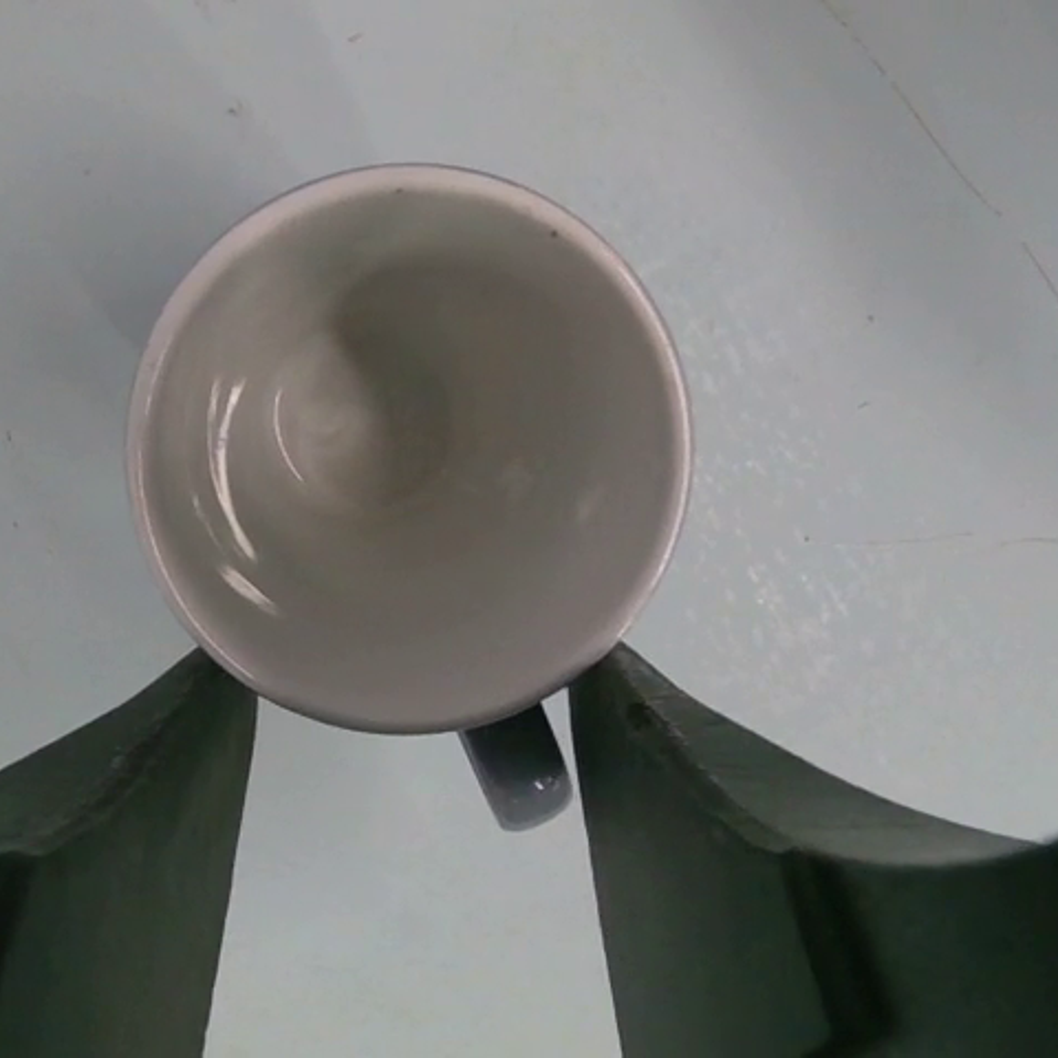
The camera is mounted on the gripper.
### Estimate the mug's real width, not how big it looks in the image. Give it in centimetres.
The mug: about 6.4 cm.

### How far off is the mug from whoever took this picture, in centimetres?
It's 14.2 cm away.

